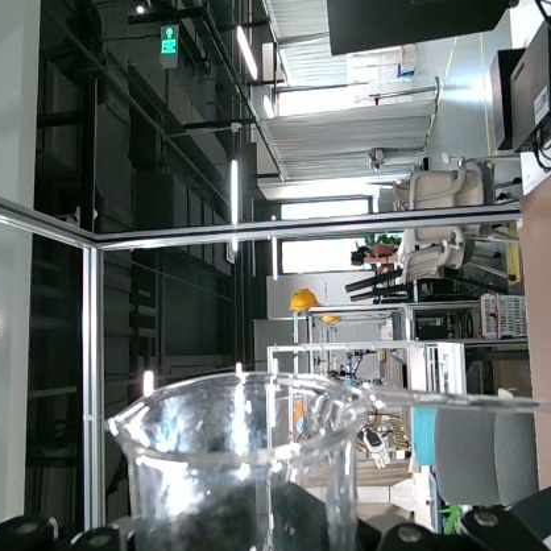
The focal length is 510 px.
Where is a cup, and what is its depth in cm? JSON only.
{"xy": [243, 459], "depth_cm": 9.6}
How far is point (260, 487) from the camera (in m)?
0.097
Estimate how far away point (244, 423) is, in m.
0.134
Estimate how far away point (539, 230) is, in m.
1.158
